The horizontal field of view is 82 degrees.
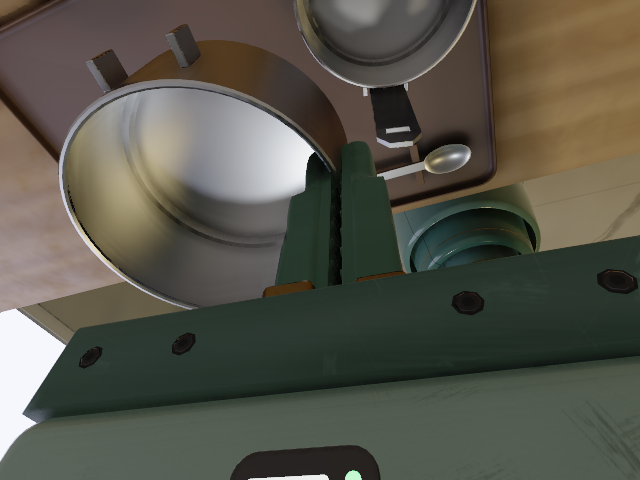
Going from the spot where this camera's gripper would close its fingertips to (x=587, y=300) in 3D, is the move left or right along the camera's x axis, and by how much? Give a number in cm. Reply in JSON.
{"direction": "right", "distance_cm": 2.9}

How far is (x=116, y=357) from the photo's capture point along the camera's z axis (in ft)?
0.233

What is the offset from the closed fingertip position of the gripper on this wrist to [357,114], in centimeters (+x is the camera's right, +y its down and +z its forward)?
(2.9, -9.8, 22.5)

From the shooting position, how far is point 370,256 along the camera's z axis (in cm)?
9.0

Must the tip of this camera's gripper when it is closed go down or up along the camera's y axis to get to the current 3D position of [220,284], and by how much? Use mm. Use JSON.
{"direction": "down", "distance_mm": 52}

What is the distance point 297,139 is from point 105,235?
0.097 metres

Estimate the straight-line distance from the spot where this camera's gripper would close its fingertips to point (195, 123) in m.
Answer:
0.077

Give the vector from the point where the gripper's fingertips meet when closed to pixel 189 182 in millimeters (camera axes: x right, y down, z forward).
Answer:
(-78, -1, 46)

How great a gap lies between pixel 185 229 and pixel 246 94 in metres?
0.118

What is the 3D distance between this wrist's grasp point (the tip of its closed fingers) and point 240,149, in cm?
6.0

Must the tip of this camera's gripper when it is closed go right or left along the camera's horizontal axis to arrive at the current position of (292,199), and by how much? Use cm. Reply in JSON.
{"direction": "left", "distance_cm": 1.8}

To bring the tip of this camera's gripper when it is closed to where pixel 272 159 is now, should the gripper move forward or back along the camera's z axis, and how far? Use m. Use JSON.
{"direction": "forward", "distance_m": 0.035}

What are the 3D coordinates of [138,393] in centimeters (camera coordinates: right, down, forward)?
(-3.1, 2.6, 6.3)

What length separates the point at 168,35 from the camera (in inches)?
4.38

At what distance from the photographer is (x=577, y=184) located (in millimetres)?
1342

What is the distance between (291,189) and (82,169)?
0.093 meters

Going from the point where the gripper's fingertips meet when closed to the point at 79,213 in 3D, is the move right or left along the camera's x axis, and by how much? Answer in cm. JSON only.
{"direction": "left", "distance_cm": 10.6}

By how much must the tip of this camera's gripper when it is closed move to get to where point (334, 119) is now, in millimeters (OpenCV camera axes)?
(-3, -20, 3)

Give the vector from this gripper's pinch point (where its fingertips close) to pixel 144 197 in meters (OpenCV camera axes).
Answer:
(-0.101, 0.007, 0.043)

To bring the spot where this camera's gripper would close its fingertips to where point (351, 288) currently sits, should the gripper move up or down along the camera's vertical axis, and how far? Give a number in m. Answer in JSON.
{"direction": "down", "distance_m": 0.038}
